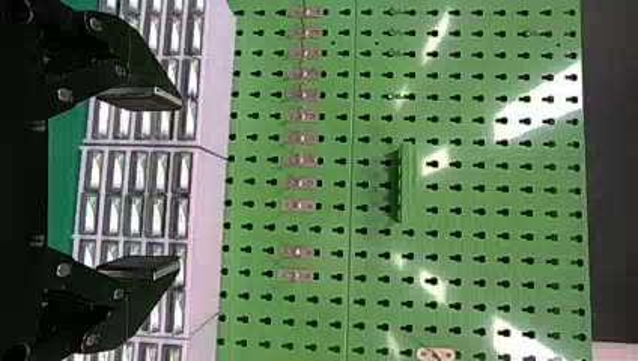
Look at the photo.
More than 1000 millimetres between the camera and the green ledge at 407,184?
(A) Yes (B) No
(B)
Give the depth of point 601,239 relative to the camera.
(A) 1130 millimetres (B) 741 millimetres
(B)
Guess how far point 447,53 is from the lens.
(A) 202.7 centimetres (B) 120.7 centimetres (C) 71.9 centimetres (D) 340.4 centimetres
(C)
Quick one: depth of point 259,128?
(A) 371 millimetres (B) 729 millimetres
(B)
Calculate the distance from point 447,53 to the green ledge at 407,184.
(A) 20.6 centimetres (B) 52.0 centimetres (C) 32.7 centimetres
(C)
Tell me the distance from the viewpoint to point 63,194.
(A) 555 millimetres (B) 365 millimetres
(A)
